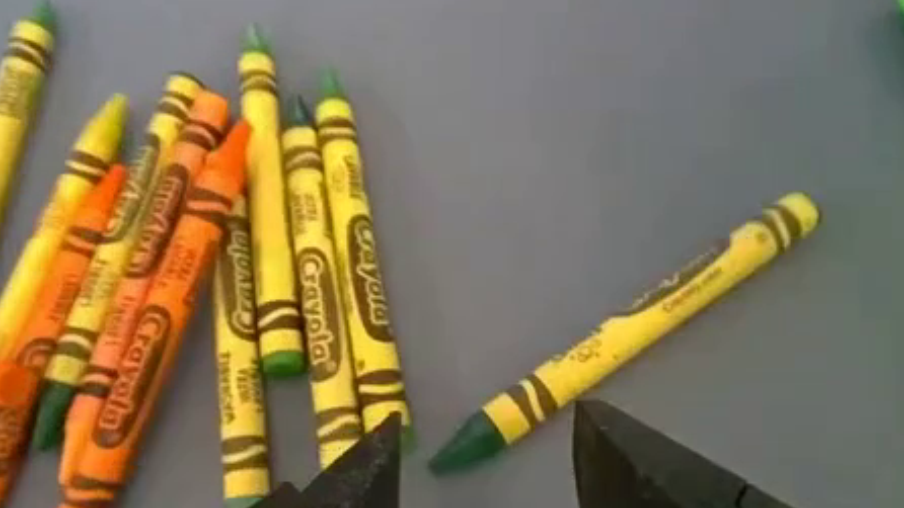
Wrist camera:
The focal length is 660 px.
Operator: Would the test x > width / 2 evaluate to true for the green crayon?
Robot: yes
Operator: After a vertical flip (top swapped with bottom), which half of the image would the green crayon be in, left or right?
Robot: right
